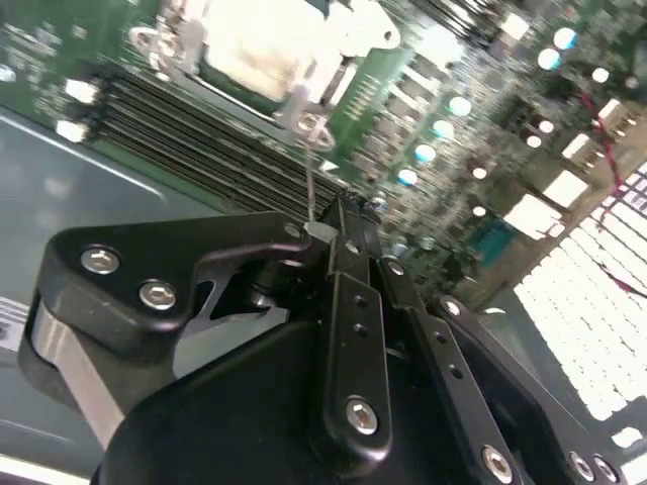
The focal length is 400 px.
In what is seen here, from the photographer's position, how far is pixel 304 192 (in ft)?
0.706

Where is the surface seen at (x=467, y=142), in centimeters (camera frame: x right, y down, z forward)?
(7.3, -4.9, 20.1)

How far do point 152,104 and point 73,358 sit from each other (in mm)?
155

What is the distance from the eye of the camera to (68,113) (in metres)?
0.179

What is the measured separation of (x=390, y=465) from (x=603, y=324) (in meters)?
0.134

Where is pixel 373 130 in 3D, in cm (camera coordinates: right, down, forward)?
(2.6, -5.4, 19.7)

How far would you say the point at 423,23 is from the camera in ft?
0.568

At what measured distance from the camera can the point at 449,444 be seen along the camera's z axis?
0.067 m

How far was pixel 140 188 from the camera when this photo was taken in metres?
0.206

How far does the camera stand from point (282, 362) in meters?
0.075

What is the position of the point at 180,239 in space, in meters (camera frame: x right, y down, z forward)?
(-0.030, 0.000, 0.085)

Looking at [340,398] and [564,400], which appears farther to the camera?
[564,400]

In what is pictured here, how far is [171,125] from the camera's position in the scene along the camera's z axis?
19.6cm

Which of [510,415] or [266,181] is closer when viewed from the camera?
[510,415]

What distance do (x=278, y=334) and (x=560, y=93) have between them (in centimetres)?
18.2

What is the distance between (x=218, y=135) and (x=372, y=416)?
16.8 cm

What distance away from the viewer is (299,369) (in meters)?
0.075

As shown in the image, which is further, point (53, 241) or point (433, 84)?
point (433, 84)

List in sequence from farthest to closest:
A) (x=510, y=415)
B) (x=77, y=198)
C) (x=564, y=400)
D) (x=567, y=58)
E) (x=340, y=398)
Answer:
(x=77, y=198) > (x=567, y=58) > (x=564, y=400) > (x=510, y=415) > (x=340, y=398)

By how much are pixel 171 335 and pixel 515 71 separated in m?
0.188

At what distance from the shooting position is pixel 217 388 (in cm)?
6.3

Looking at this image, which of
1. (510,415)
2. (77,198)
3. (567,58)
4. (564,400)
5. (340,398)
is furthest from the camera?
(77,198)

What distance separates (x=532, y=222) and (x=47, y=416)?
11.90 inches
